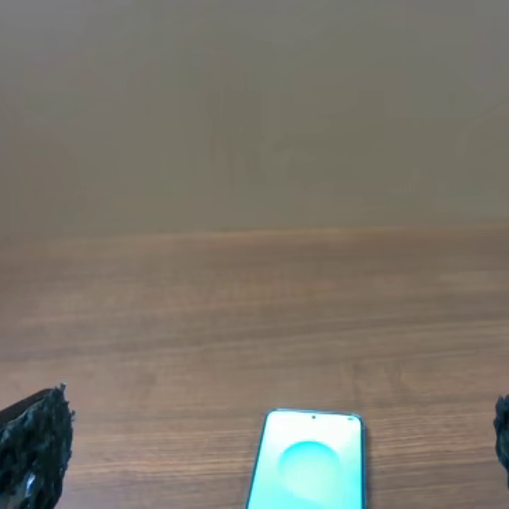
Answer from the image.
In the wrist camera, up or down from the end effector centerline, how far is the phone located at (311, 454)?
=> In the eye-in-hand camera, the up/down gap between the gripper's aim and the phone located at (311, 454) is 7.0 inches down.
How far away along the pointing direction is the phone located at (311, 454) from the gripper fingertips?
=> The forward offset of the phone located at (311, 454) from the gripper's fingertips along the approach axis is 5.6 inches.
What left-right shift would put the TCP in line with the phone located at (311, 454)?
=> Taken left-right from the claw, the phone located at (311, 454) is located 0.5 inches to the right.
